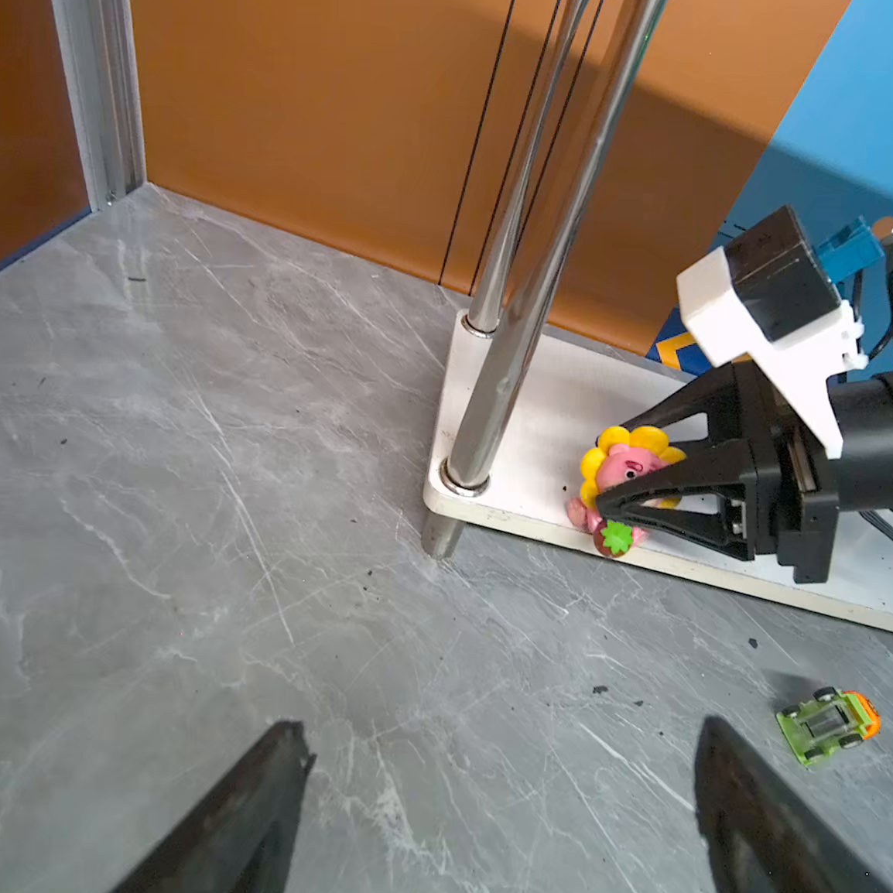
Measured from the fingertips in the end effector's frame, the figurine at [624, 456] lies 6.9 cm to the right, 3.8 cm down and 18.3 cm forward.
